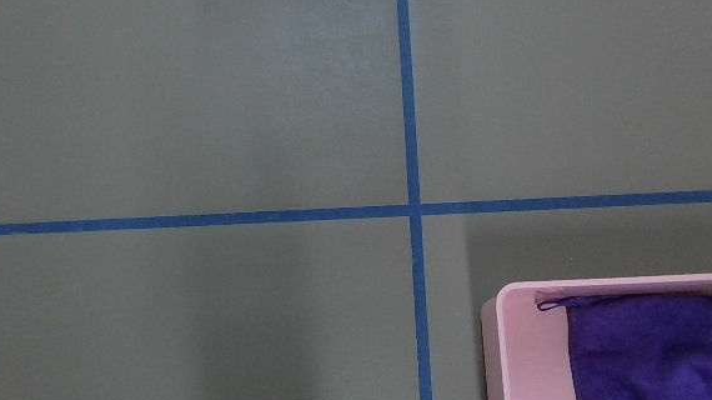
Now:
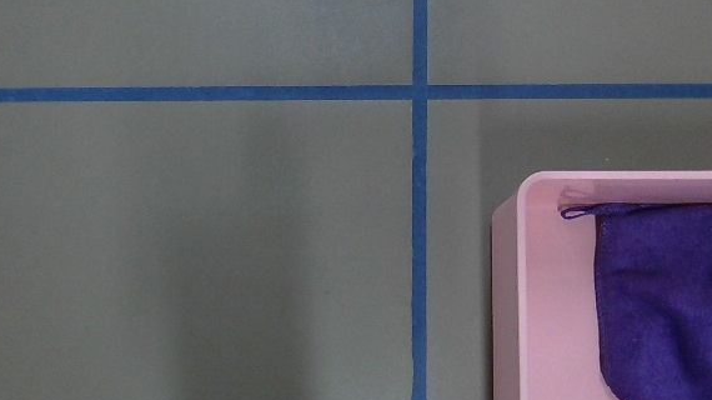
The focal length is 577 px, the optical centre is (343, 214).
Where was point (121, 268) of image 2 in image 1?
[172, 368]
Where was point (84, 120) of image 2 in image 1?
[138, 244]
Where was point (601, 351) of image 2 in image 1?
out of view
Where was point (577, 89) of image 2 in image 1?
[542, 202]
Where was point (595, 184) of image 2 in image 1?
[560, 288]
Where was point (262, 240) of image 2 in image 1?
[290, 339]
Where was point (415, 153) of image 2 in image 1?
[414, 260]
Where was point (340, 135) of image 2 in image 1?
[351, 248]
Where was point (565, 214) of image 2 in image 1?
[540, 306]
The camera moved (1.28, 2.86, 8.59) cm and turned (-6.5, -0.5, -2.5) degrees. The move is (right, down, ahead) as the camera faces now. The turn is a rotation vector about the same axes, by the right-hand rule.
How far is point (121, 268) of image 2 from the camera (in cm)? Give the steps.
Match in image 1: (172, 368)
Lens distortion: small
With the camera's turn undone = (172, 368) rotated by (6.5, 0.5, 2.5) degrees = (176, 292)
Shift in x = 176 − 121 = 55 px
Pixels from centre = 176 − 343 = -167 px
Depth = (focal length × move right − pixels from centre × move ahead) ÷ shift = (577 × 1.28 − (-167) × 8.59) ÷ 55 = (738.56 − (-1434.53)) ÷ 55 = 2173.09 ÷ 55 = 39.5 cm
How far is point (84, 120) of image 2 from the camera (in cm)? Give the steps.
Match in image 1: (138, 244)
Lens distortion: small
With the camera's turn undone = (138, 244) rotated by (6.5, 0.5, 2.5) degrees = (144, 170)
Shift in x = 144 − 84 = 60 px
Pixels from centre = 144 − 343 = -199 px
Depth = (focal length × move right − pixels from centre × move ahead) ÷ shift = (577 × 1.28 − (-199) × 8.59) ÷ 60 = (738.56 − (-1709.41)) ÷ 60 = 2447.97 ÷ 60 = 40.8 cm
